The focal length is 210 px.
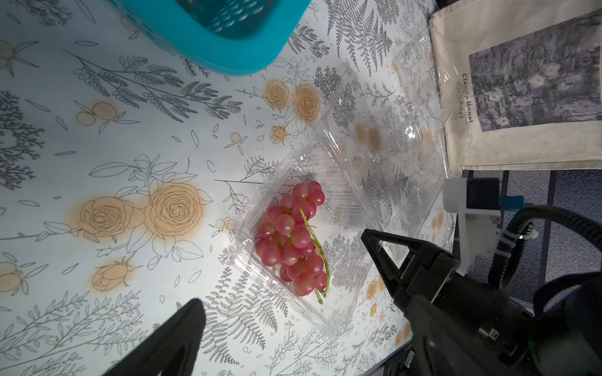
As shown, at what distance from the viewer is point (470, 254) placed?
7.81 inches

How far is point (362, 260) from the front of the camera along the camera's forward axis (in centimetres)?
34.7

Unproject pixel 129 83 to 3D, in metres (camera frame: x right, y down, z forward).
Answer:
(-0.123, -0.068, 0.148)

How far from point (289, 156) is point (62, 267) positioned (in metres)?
0.191

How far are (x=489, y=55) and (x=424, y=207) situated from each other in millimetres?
302

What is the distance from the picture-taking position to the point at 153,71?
0.156m

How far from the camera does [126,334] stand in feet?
0.516

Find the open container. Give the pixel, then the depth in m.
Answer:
[328,312], 0.302 m

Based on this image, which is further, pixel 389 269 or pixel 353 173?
pixel 353 173

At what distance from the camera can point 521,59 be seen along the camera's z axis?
0.371m

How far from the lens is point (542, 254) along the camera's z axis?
55.0 cm

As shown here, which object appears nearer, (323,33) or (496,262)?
(496,262)

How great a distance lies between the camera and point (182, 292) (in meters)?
0.179

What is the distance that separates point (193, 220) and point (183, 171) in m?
0.040

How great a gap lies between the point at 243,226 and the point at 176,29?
0.529 feet

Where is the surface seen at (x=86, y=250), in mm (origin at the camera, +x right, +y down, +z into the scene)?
(-145, 40, 141)

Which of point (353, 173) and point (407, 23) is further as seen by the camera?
point (407, 23)

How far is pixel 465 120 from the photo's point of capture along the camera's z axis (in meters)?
0.490
